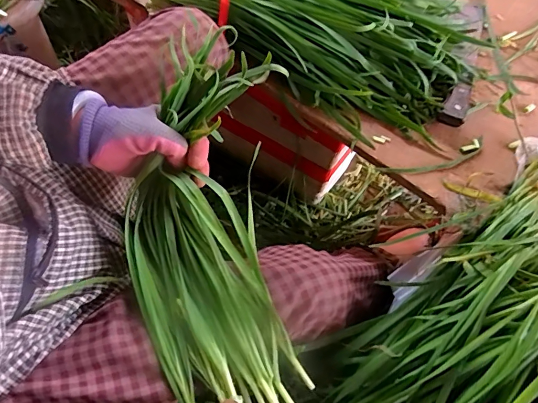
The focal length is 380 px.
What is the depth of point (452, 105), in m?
0.454
